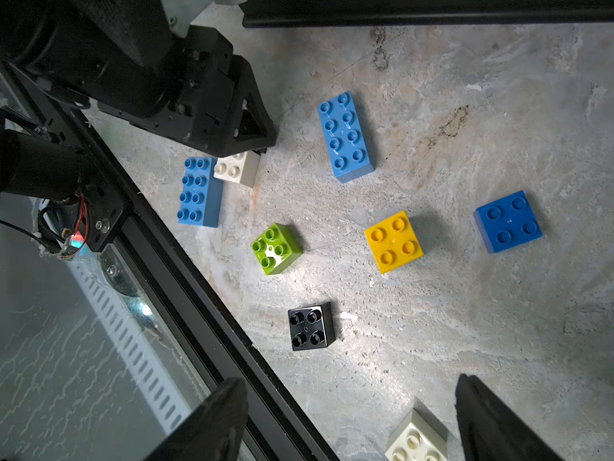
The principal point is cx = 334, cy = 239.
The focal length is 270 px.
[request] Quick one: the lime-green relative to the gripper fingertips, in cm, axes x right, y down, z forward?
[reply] [-6.0, -4.1, 13.3]
